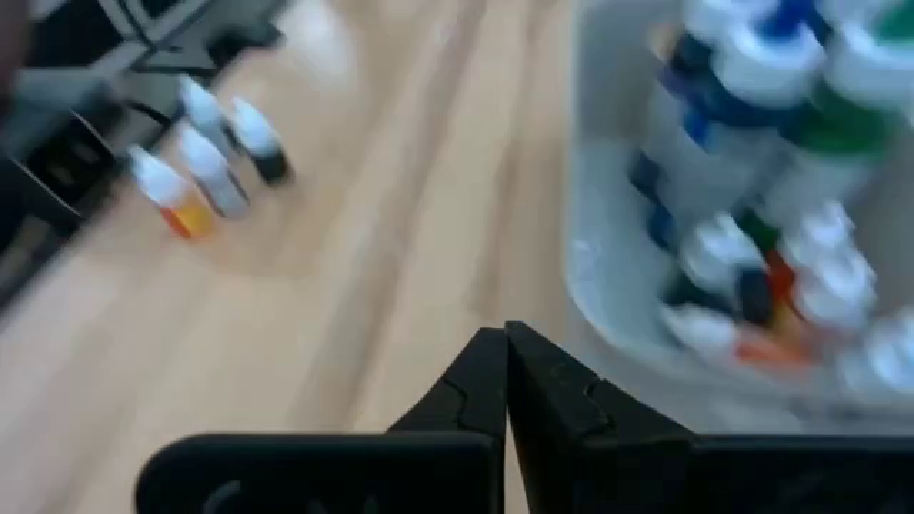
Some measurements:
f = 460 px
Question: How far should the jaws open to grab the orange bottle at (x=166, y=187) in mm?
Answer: 18 millimetres.

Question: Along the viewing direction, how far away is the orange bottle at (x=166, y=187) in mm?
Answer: 226 millimetres.

